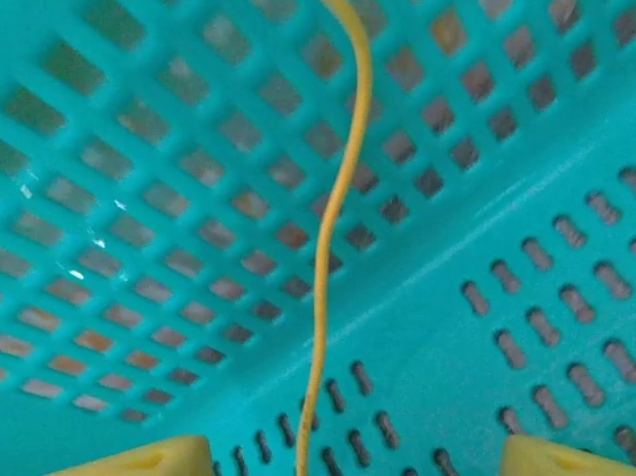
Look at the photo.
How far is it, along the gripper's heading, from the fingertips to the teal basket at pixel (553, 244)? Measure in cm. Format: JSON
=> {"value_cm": 4.1}
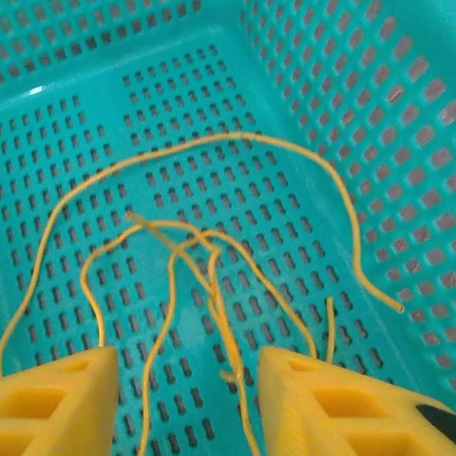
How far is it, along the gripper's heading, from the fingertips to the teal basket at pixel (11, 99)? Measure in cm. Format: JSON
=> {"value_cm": 19.0}
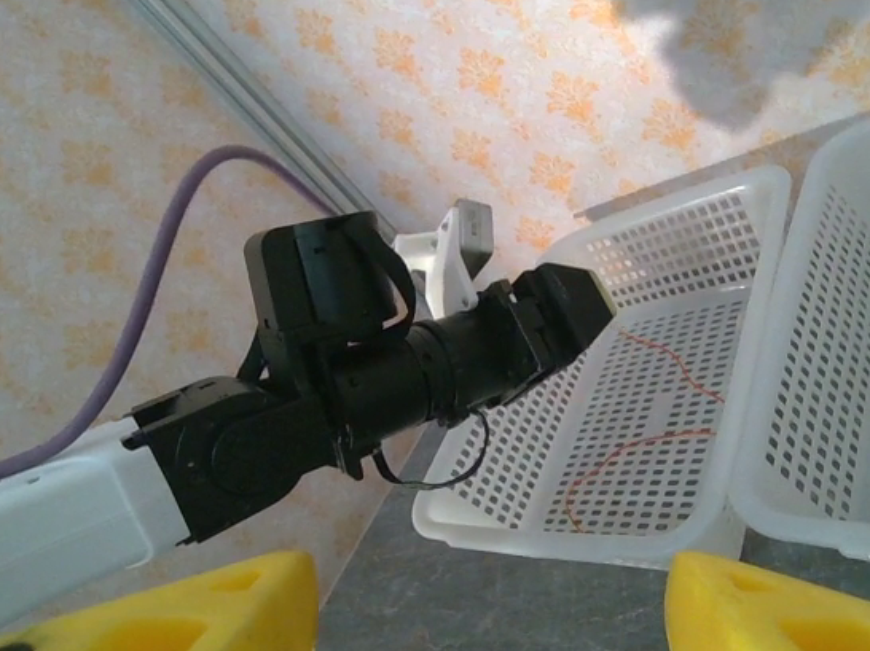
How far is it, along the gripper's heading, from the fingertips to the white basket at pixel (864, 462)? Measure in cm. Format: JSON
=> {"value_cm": 25.0}
